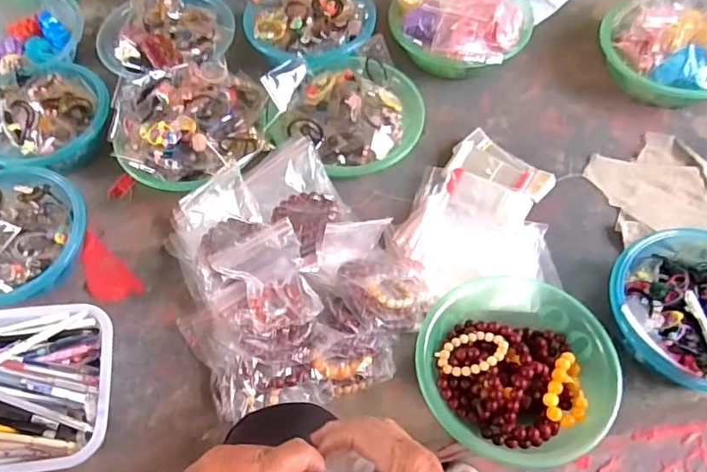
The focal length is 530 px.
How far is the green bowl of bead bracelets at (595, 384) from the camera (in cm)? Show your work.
Edges: (415, 374), (623, 375)
Actual size ~ 27.0 cm
Size in the image = sqrt((623 - 415)**2 + (375 - 374)**2) = 208 px
Distance = focal length * actual size / size in the image = 530 * 27.0 / 208 = 68.8 cm
